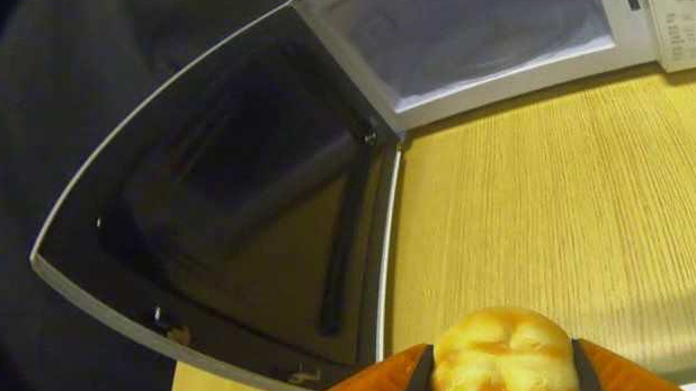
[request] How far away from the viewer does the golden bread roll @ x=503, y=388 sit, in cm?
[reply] Approx. 9.5cm.
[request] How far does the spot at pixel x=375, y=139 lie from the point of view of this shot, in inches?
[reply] Approx. 14.4in.
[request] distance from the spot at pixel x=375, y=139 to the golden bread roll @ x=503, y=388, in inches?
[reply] Approx. 12.0in.
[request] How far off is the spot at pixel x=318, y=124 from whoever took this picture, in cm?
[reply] Approx. 31.4cm.
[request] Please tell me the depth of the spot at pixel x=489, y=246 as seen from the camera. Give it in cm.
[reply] Approx. 25.4cm.
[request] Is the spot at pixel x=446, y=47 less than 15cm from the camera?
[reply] No.
